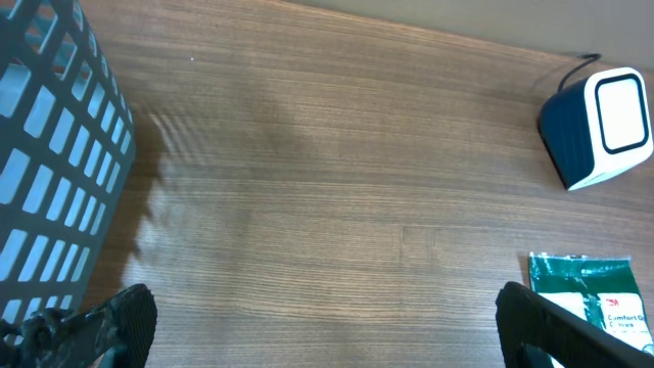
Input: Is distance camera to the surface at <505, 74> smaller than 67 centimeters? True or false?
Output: True.
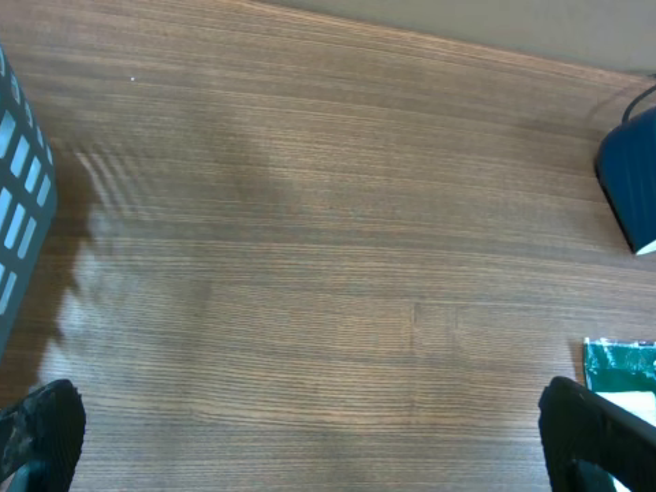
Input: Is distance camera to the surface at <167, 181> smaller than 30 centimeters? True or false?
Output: False.
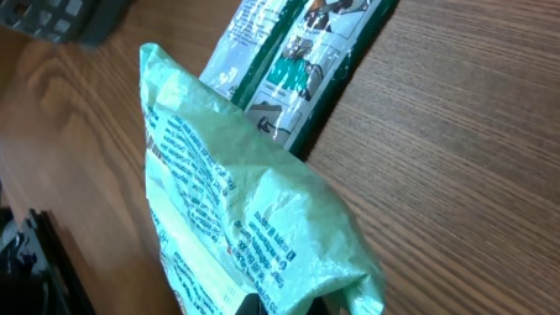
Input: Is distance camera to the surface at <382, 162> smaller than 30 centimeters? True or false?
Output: True.
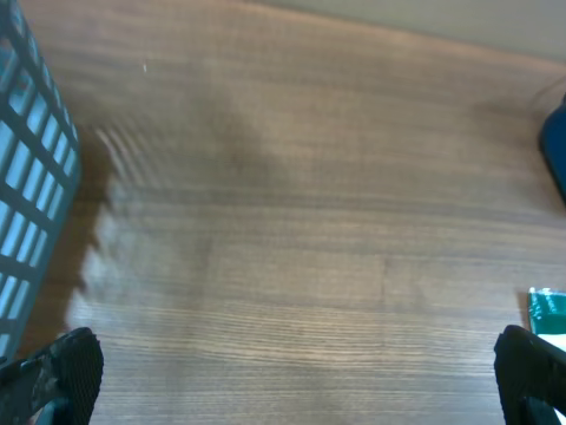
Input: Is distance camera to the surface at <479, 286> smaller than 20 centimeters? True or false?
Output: False.
